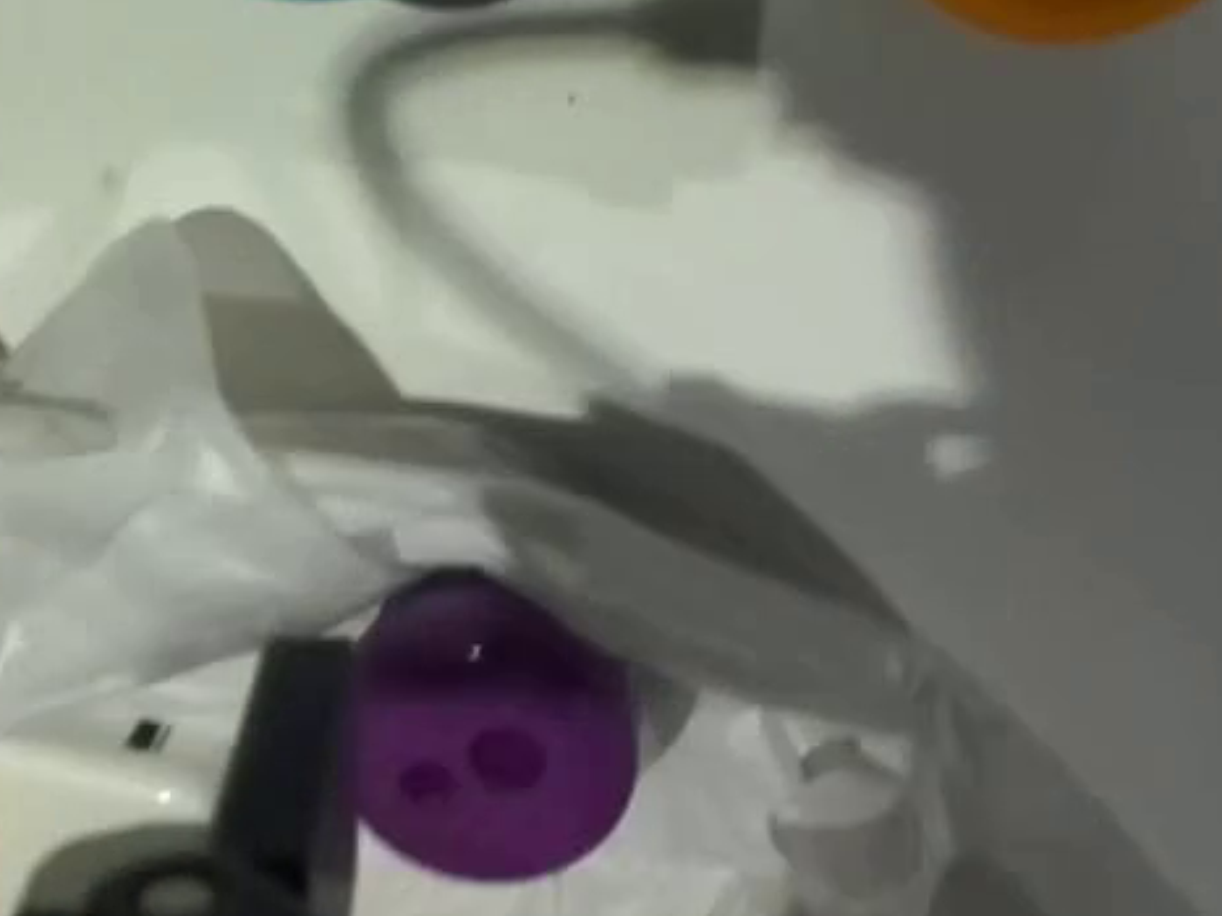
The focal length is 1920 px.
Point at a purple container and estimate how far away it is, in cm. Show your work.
Pixel: (498, 755)
Endpoints: (495, 584), (495, 880)
Apparent size = 880 − 584 = 296 px
True size ≈ 4.5 cm
Depth = focal length × true size ÷ apparent size = 1920 × 4.5 ÷ 296 = 29.2 cm
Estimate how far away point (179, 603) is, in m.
0.276
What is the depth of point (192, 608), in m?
0.275
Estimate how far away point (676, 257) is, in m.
0.297
